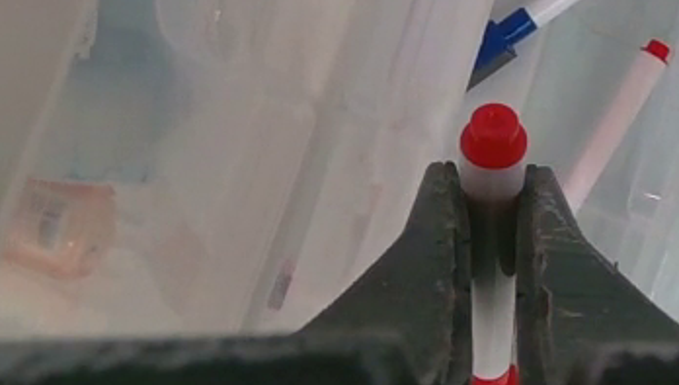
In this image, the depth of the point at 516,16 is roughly 258 millimetres.
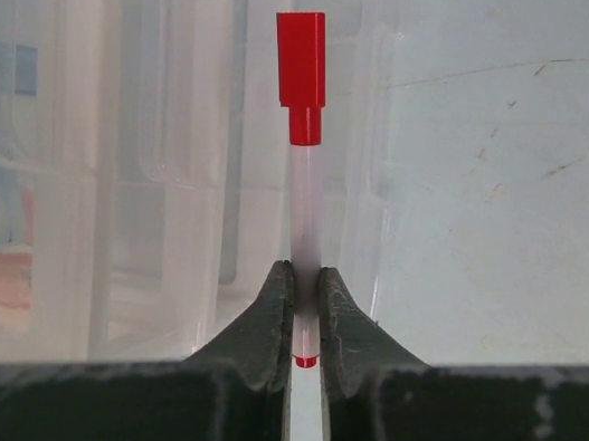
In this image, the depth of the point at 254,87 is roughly 281 millimetres.
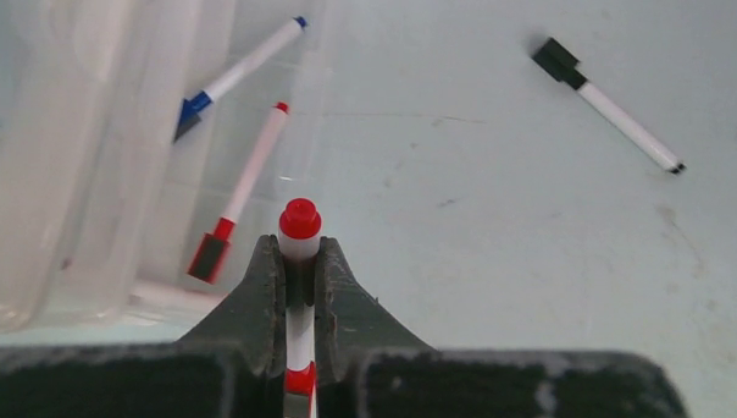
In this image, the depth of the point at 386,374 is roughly 33 millimetres.
